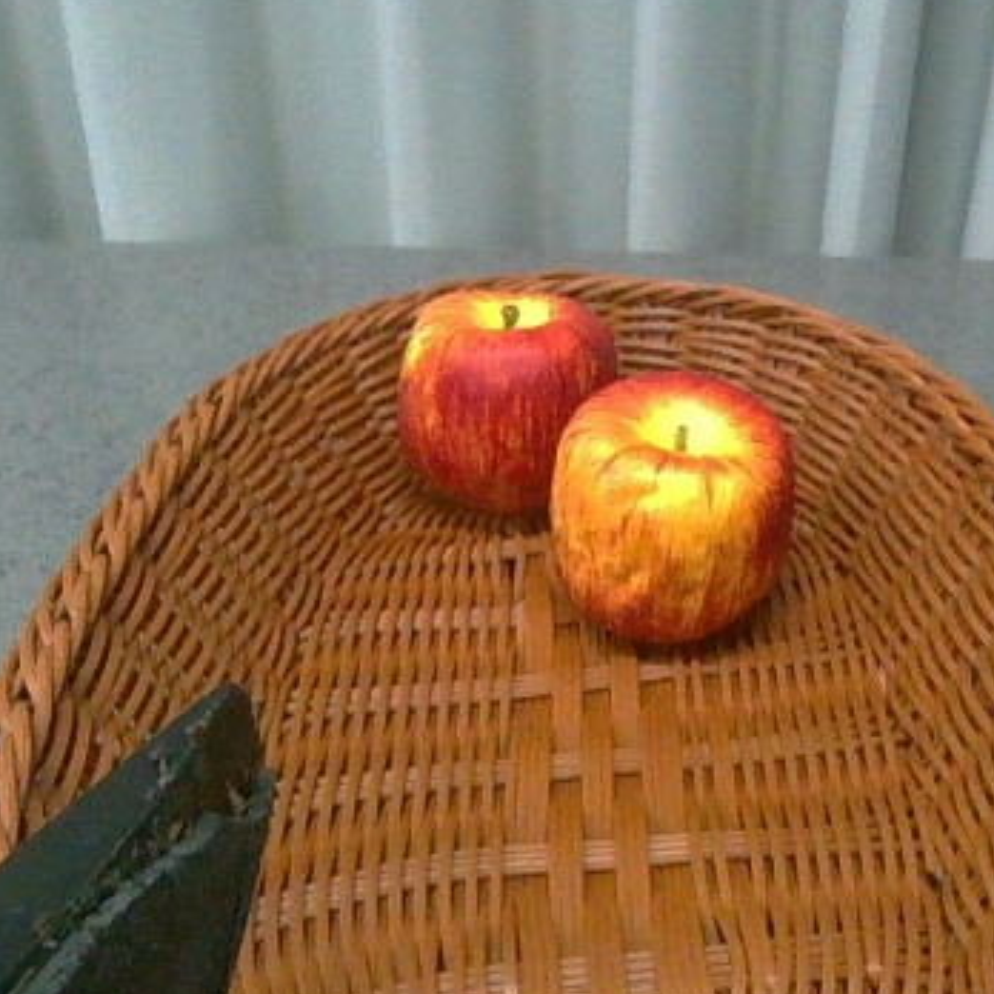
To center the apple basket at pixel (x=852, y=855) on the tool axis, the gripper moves 5 cm right and 14 cm down.
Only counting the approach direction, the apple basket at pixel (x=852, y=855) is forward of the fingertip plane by 10 cm.
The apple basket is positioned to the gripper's right.
